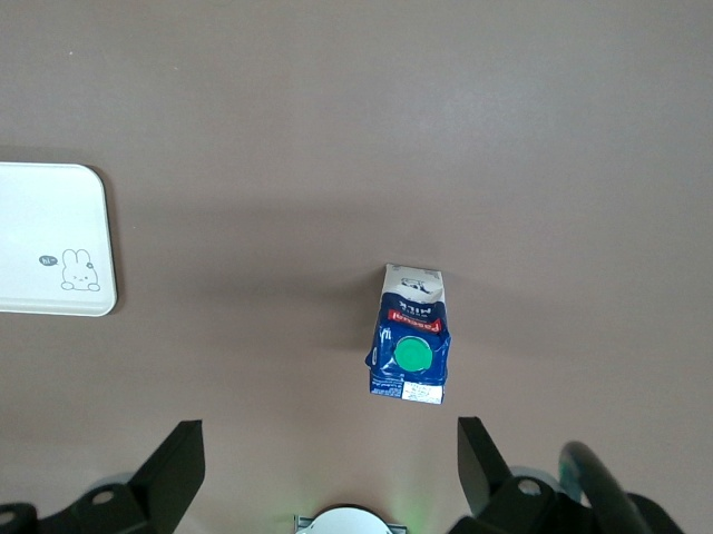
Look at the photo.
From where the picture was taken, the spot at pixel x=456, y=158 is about 55 cm away.
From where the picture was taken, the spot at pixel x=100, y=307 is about 64 cm away.
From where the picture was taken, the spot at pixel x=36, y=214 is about 61 cm away.
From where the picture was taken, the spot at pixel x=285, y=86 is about 54 cm away.
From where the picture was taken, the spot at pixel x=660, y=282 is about 57 cm away.
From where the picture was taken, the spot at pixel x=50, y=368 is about 68 cm away.
